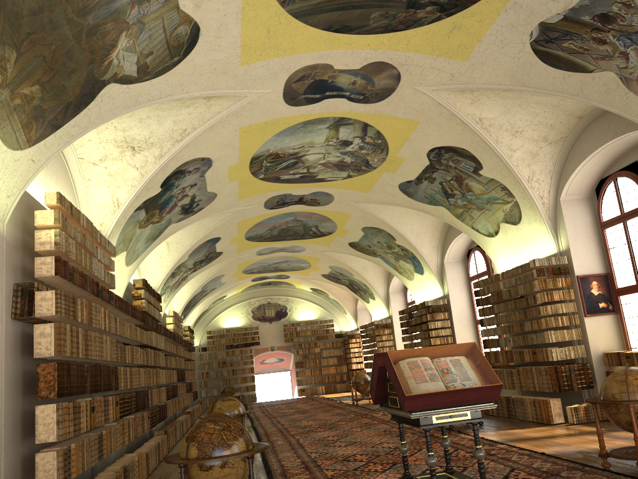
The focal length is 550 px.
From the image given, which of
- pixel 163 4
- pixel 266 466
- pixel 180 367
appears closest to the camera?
pixel 163 4

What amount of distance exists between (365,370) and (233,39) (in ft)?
95.5

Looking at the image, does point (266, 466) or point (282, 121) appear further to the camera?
point (282, 121)

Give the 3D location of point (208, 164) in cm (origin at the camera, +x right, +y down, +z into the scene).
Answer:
(-269, -208, 1344)

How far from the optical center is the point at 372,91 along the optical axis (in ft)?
38.7

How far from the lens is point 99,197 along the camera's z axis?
11.8 m

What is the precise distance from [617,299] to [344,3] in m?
9.43

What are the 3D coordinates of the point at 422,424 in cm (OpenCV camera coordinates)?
(128, 214, 682)

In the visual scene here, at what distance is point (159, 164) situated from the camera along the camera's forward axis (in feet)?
38.5

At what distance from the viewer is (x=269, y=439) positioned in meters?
15.4

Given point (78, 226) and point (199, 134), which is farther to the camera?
point (199, 134)

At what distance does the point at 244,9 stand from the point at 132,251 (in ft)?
26.1

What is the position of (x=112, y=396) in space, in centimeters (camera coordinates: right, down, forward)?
(-398, 280, 1063)

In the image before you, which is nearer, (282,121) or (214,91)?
(214,91)

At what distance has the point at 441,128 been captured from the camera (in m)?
13.0

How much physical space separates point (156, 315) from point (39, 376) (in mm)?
10403

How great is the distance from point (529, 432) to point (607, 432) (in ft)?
5.14

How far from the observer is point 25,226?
8485 millimetres

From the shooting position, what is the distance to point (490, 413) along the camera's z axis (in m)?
15.4

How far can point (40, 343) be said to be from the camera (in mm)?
7645

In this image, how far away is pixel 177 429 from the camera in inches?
685

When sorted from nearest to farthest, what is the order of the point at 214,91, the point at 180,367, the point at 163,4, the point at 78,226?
1. the point at 163,4
2. the point at 78,226
3. the point at 214,91
4. the point at 180,367

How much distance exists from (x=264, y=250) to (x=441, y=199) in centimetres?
1149
